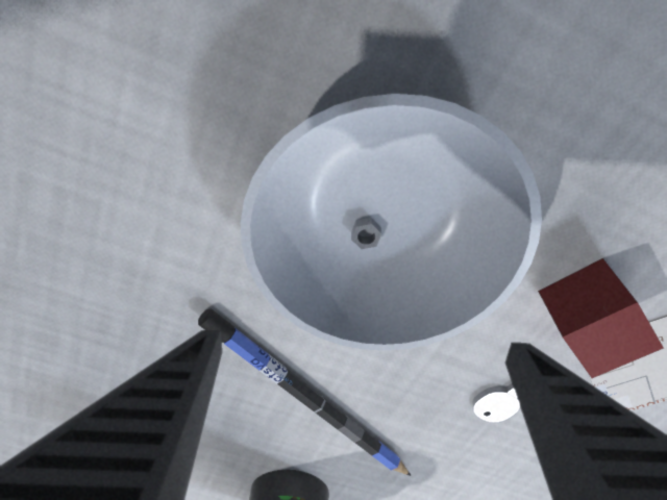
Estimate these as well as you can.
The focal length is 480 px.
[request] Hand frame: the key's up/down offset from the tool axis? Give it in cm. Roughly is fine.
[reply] 10 cm down
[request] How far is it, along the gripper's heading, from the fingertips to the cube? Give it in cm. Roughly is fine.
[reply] 5 cm
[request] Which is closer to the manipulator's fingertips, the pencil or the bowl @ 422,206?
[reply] the bowl
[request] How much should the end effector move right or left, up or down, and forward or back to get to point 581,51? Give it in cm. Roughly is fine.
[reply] 7 cm right, 5 cm up, 7 cm forward
